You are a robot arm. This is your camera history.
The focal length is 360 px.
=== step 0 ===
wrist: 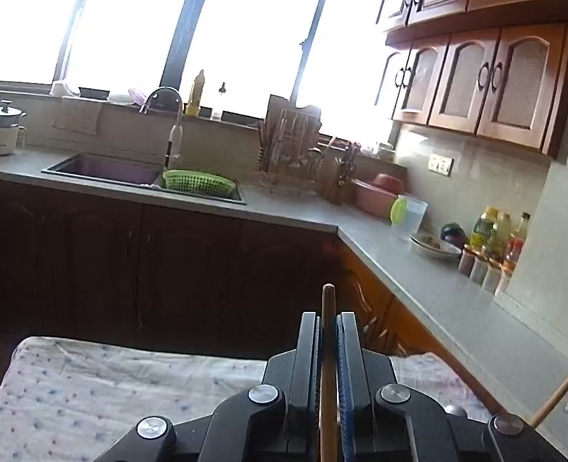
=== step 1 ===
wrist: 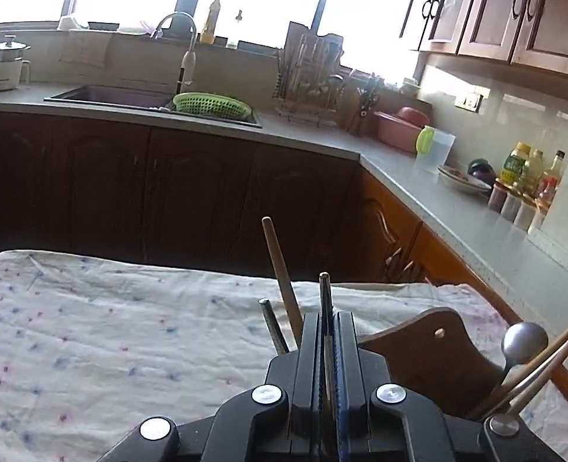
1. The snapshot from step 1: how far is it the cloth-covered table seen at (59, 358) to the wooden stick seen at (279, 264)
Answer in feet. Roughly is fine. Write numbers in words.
one foot
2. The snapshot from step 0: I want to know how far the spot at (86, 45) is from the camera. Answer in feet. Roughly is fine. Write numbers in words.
five feet
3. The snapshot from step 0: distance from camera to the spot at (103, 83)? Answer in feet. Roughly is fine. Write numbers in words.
five feet
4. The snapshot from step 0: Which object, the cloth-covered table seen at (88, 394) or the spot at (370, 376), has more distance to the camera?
the cloth-covered table seen at (88, 394)
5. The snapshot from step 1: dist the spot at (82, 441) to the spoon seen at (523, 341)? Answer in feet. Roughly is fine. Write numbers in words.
one foot
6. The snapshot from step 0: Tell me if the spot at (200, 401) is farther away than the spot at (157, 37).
no
